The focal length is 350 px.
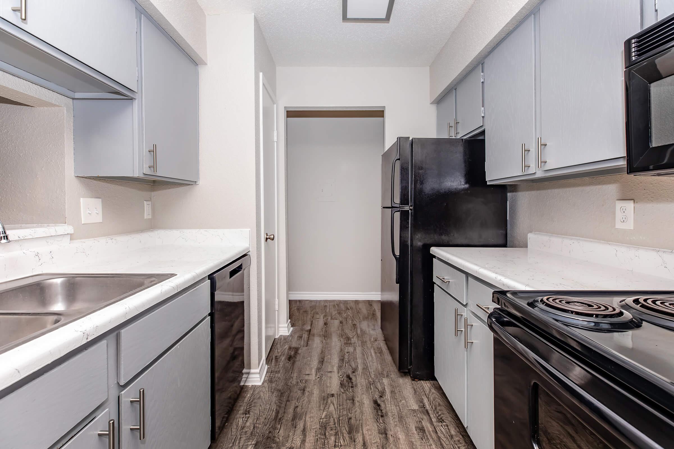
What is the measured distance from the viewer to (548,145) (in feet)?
4.93

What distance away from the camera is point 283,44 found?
104 inches

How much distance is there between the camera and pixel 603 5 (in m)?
1.17

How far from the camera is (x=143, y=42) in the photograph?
5.25 feet

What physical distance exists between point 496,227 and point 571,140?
92 centimetres

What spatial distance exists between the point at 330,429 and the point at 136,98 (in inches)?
72.8

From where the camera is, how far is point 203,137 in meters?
2.21

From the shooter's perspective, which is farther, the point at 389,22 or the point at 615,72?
the point at 389,22

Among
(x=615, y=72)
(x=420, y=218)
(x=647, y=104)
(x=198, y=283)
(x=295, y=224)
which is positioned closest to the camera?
(x=647, y=104)

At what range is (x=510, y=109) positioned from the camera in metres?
1.81

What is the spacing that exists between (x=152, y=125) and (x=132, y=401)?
127 centimetres

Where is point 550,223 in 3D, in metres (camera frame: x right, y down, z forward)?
(1.15, -0.01, 1.87)

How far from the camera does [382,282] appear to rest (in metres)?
2.91

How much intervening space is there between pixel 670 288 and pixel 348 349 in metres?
2.06

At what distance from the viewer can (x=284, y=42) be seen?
103 inches

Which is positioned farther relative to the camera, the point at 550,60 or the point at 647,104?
the point at 550,60

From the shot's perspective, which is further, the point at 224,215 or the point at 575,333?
the point at 224,215

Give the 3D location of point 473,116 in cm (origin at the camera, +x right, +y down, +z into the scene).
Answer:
(89, -71, 227)

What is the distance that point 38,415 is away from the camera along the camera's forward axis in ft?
2.06

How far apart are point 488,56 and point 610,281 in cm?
148

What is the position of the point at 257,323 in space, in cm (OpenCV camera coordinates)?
(-51, 64, 224)

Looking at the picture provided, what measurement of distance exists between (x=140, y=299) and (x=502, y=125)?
6.14ft

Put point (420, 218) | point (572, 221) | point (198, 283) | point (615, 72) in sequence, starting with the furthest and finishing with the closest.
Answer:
point (420, 218) → point (572, 221) → point (198, 283) → point (615, 72)
